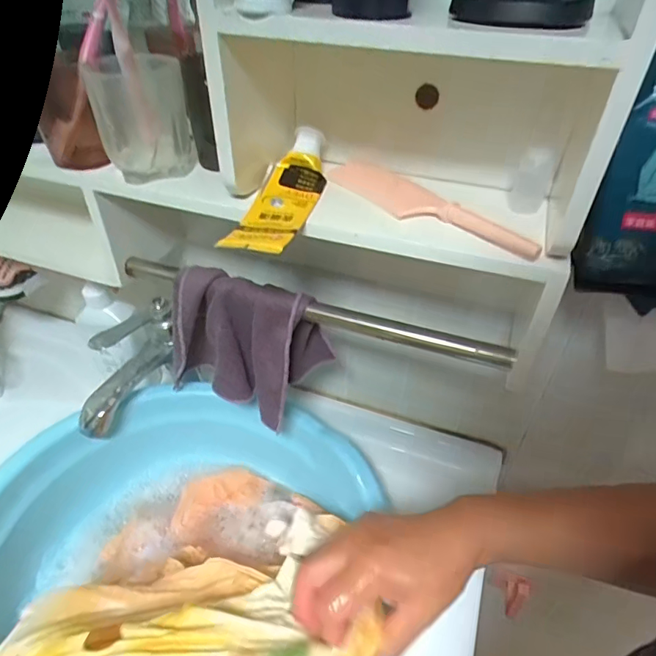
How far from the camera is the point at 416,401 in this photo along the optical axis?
1.945 feet

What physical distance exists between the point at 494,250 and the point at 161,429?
0.430 meters

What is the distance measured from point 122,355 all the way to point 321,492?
312 mm

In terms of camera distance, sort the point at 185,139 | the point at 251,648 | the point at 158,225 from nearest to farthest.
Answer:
1. the point at 251,648
2. the point at 185,139
3. the point at 158,225

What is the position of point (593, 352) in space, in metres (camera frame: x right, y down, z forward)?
(0.258, 0.024, 0.457)

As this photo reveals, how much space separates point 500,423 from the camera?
561 mm

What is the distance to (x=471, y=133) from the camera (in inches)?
14.17

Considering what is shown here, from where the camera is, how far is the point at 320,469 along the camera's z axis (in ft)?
1.776

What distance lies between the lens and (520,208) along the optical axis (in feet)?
1.310

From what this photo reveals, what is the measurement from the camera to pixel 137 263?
0.473m

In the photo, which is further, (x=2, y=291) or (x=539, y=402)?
(x=2, y=291)

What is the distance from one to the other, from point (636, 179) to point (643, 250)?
0.144 ft

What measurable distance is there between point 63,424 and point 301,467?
0.262 metres

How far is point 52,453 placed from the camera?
471mm

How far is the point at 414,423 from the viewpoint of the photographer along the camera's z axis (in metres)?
0.618

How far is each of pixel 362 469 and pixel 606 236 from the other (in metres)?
0.329

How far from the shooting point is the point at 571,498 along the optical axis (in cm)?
35.1

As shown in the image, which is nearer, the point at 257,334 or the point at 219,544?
the point at 257,334

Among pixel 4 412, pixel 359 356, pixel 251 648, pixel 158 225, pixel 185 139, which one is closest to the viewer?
pixel 251 648

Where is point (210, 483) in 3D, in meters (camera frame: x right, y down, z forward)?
(-0.142, 0.189, 0.570)

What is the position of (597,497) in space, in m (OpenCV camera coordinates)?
(0.199, 0.125, 0.348)

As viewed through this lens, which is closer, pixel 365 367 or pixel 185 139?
pixel 185 139

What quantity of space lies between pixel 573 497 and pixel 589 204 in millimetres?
216
